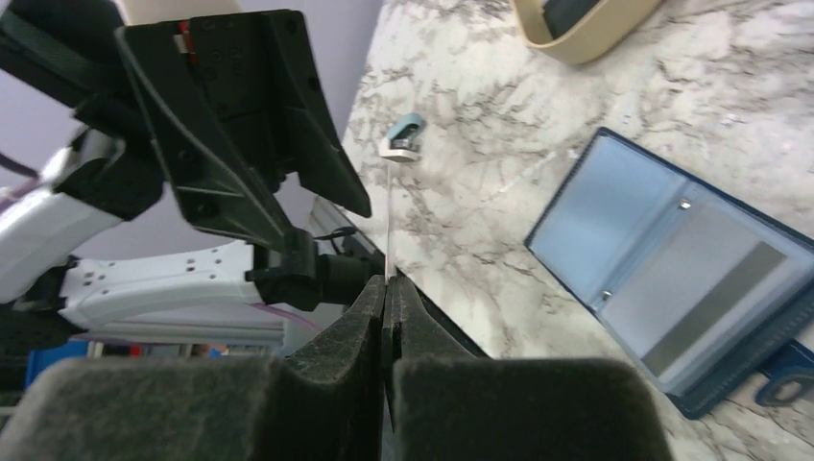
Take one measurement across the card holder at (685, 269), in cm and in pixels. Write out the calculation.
True size ≈ 15.1 cm
Edge pixels: (554, 198), (780, 349)
Size in pixels = sqrt((780 - 554)^2 + (349 - 198)^2) = 272 px
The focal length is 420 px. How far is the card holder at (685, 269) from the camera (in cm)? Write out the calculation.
Distance = focal length * true size / size in pixels = 420 * 15.1 / 272 = 23.3 cm
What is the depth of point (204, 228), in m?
0.215
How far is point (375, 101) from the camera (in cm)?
63.4
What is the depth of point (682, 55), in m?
0.252
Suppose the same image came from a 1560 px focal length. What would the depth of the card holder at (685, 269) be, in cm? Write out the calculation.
Distance = focal length * true size / size in pixels = 1560 * 15.1 / 272 = 86.6 cm
